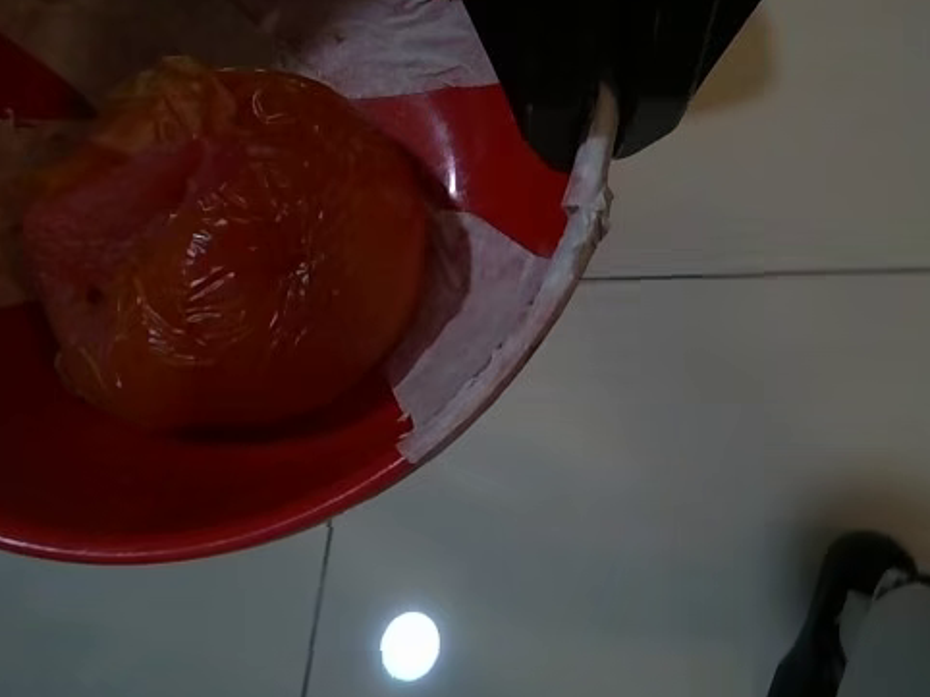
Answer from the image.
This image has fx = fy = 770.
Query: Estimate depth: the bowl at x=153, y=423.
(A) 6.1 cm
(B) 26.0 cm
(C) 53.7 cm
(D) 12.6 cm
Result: D
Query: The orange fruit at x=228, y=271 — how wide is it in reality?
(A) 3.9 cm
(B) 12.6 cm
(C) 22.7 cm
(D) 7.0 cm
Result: D
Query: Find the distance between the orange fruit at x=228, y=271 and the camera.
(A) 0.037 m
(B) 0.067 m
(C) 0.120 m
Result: C
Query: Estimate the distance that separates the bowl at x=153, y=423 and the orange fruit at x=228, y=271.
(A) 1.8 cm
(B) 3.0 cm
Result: B
